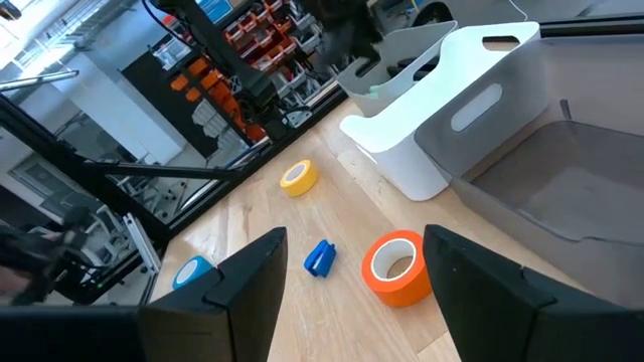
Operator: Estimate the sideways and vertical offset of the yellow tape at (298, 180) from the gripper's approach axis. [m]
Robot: 0.050 m to the left, 0.120 m down.
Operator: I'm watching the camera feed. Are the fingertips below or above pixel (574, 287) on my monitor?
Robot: Above.
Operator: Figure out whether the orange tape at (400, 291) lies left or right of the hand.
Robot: Right.
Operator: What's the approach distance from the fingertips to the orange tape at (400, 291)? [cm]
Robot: 11.2 cm.
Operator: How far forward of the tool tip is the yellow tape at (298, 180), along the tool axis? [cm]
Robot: 38.4 cm.
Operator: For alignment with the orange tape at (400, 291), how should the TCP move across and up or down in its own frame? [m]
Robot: 0.050 m to the right, 0.113 m down.
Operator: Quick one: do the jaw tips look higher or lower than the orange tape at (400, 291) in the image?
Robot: Higher.
